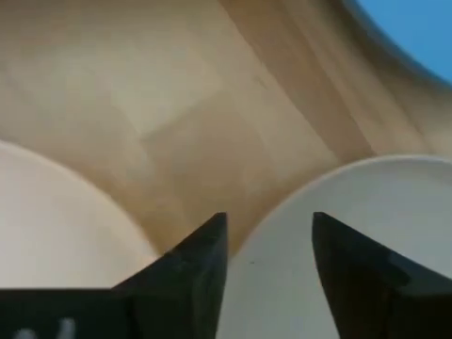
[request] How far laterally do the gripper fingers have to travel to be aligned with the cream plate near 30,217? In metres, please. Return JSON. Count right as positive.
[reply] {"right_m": -0.097}
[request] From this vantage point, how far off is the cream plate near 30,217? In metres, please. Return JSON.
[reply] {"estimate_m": 0.122}
